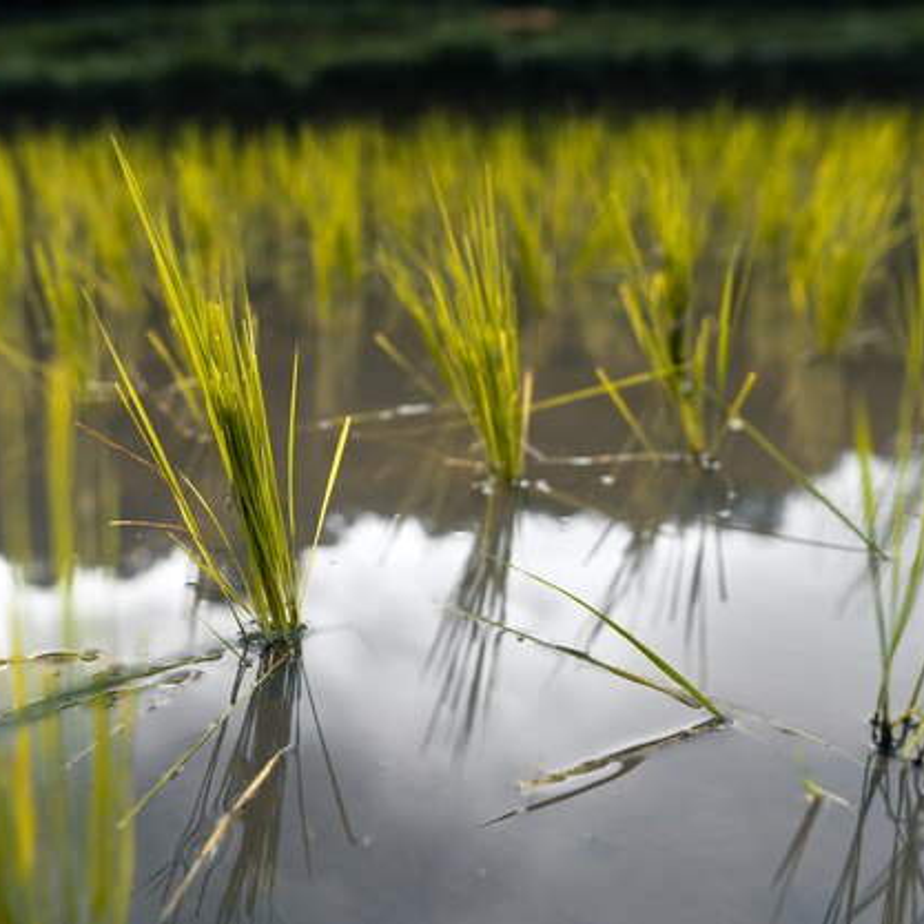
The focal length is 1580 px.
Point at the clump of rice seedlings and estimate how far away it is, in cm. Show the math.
Pixel: (235, 446)
Edge pixels: (125, 162), (284, 641)
Span in pixels = √((284 − 125)² + (641 − 162)²) = 505 px
True span ≈ 25.0 cm
Distance = focal length × true span ÷ span in pixels = 1580 × 25.0 ÷ 505 = 78.2 cm
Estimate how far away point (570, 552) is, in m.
0.937
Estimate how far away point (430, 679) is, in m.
0.805
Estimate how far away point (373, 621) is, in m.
0.865
